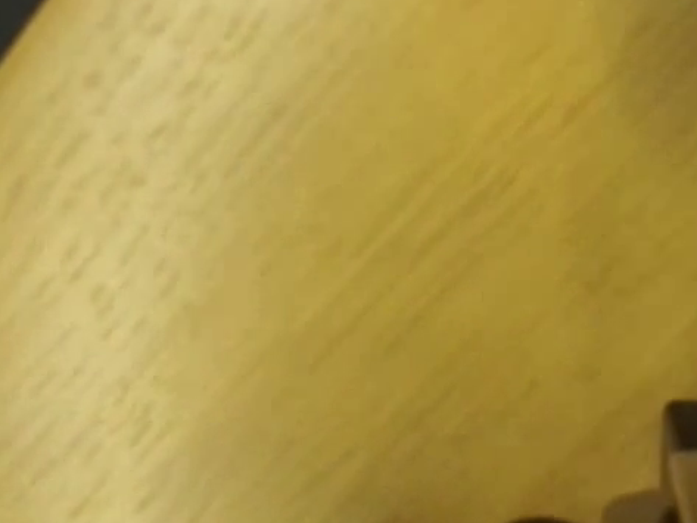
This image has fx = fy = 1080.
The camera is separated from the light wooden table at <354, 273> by 7.6 inches.
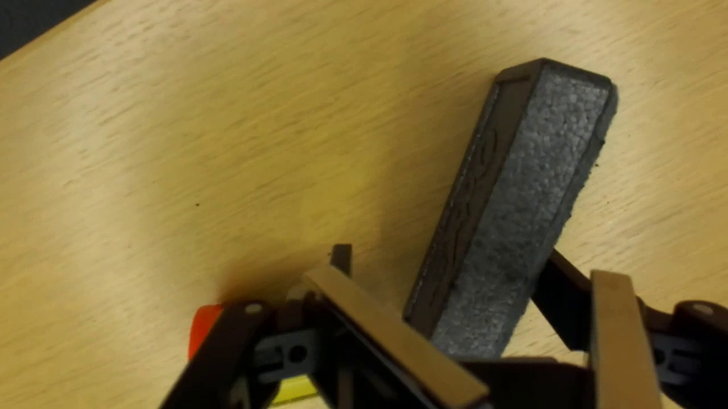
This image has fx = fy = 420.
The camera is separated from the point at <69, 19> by 6.7 inches.
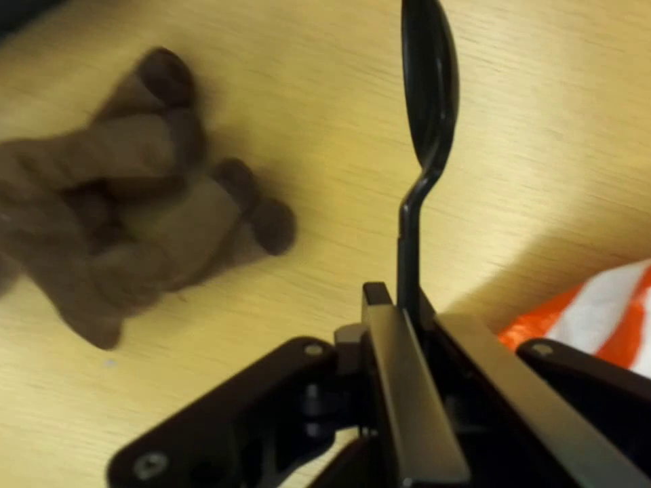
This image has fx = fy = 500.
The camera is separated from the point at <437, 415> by 3.5 inches.
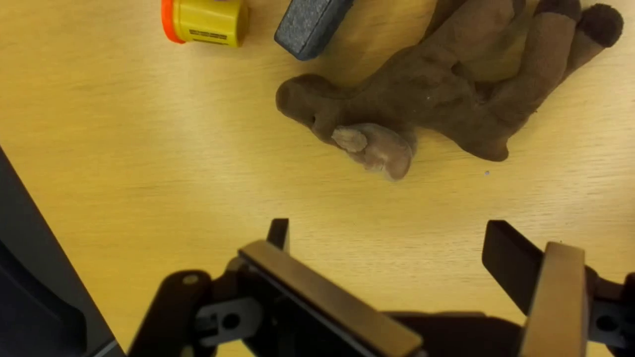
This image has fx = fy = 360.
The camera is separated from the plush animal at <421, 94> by 9.8 inches.
